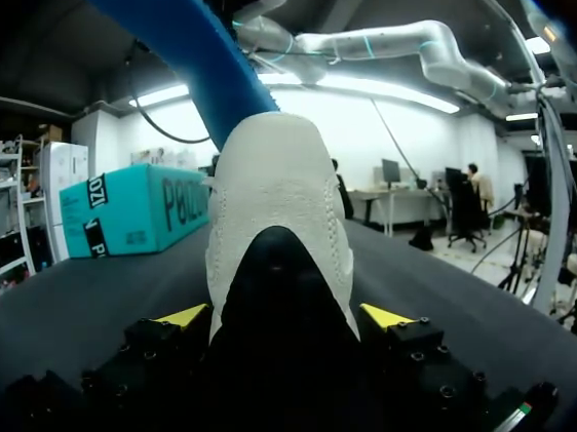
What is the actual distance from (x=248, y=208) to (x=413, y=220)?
13.968ft

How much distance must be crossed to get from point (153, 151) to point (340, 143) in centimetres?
308.2

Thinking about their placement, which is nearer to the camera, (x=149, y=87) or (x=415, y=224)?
(x=149, y=87)

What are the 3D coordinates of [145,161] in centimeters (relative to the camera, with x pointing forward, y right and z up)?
(298.0, -237.7, 95.8)

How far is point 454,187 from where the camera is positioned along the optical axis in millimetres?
2738

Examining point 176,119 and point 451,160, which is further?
point 451,160

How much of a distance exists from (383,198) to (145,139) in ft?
13.621

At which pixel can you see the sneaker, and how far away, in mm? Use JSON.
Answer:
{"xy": [279, 187], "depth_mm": 85}

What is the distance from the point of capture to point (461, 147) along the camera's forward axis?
3637 mm

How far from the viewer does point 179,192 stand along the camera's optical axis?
1.437 feet

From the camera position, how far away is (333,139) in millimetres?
3321

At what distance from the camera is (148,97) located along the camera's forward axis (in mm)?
2462

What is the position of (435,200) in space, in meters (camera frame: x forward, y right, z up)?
(3.623, 2.946, 0.364)

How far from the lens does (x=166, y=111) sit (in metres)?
2.962

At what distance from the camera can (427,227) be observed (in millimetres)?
2561

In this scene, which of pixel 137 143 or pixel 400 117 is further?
pixel 400 117

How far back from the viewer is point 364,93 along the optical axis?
3302 mm

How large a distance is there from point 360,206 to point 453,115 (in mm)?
3529
